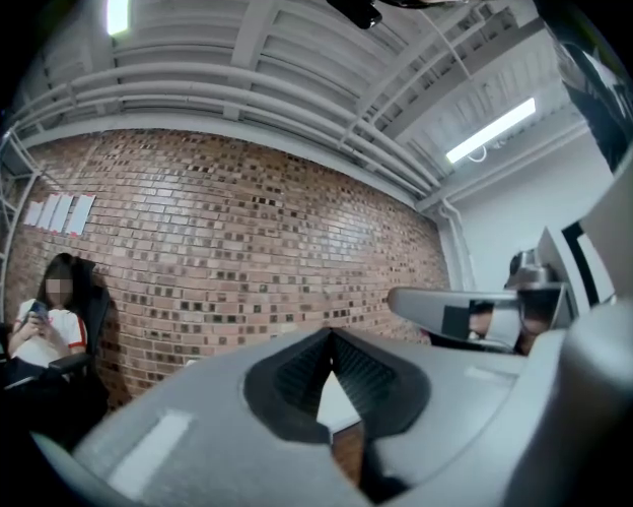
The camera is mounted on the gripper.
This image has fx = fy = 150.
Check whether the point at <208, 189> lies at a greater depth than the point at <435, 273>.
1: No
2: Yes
1
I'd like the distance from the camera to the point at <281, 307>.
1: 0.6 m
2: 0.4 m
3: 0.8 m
3
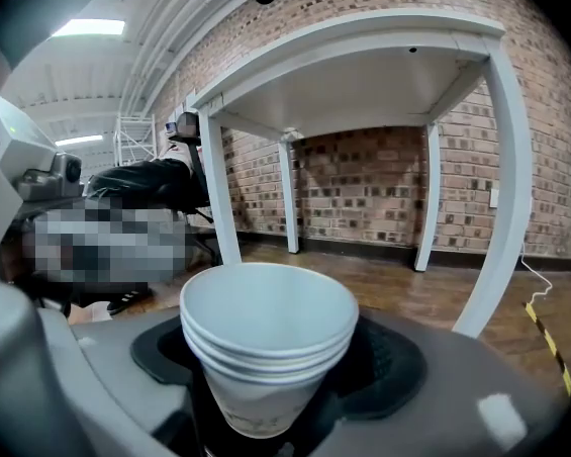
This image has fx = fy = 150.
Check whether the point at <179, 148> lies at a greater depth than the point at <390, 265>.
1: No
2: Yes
2
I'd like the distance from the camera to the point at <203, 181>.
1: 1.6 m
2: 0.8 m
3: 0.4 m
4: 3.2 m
2
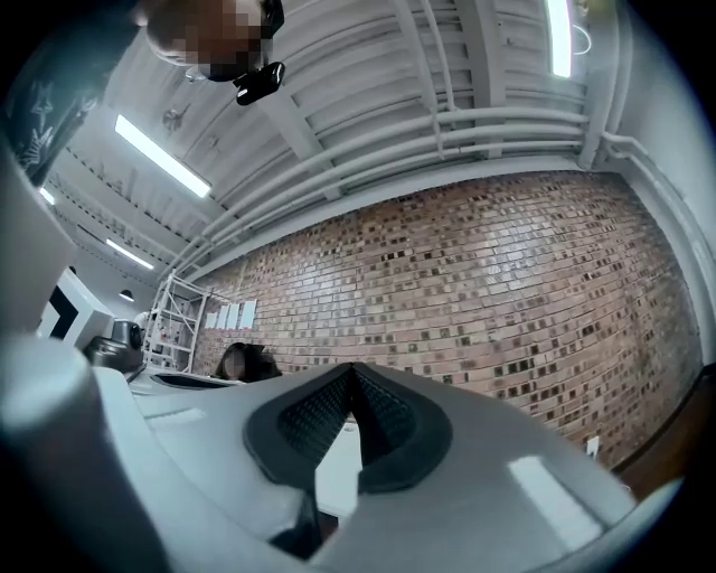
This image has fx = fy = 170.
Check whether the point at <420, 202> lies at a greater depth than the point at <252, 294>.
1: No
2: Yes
1
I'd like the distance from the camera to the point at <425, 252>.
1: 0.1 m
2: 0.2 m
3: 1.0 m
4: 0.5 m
3
